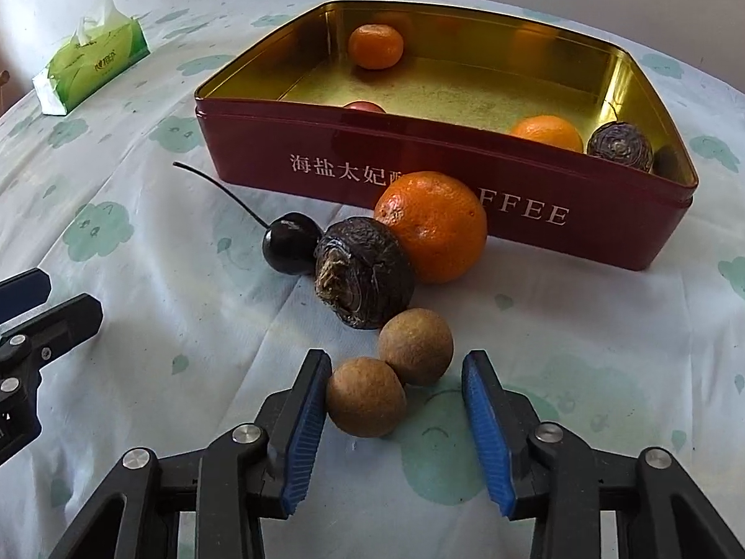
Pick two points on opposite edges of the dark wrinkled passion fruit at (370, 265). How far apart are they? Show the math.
Physical size ≈ 3.1 cm
Opposite edges: (322, 301), (399, 245)
Size in the image = sqrt((399 - 322)^2 + (301 - 245)^2) = 95 px
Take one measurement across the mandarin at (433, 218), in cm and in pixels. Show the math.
Physical size ≈ 4.1 cm
Opposite edges: (403, 175), (468, 268)
Size in the image = sqrt((468 - 403)^2 + (268 - 175)^2) = 113 px
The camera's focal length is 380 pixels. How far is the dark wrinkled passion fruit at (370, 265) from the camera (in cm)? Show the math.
Depth = focal length * physical size / size in the image = 380 * 3.1 / 95 = 12.4 cm
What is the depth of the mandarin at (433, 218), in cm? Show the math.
Depth = focal length * physical size / size in the image = 380 * 4.1 / 113 = 13.8 cm
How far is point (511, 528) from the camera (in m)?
0.094
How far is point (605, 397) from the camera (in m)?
0.119
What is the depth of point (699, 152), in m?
0.221
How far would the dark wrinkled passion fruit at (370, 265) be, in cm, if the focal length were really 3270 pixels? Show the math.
Depth = focal length * physical size / size in the image = 3270 * 3.1 / 95 = 106.7 cm
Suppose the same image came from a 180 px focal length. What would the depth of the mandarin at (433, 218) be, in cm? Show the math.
Depth = focal length * physical size / size in the image = 180 * 4.1 / 113 = 6.5 cm
